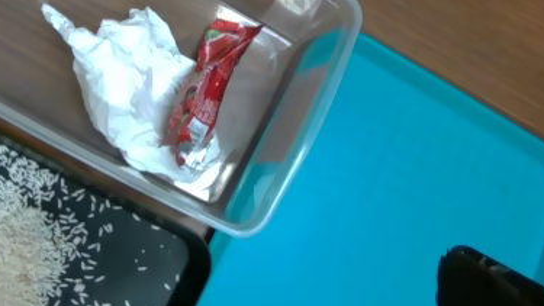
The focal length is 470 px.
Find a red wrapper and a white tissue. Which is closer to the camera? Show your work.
Red wrapper: pixel (229, 36), depth ≈ 39.1 cm
White tissue: pixel (132, 68), depth ≈ 34.6 cm
Comparison: 34.6 < 39.1
Answer: white tissue
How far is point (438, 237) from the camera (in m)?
0.420
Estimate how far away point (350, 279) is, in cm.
39.8
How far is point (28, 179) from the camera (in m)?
0.357
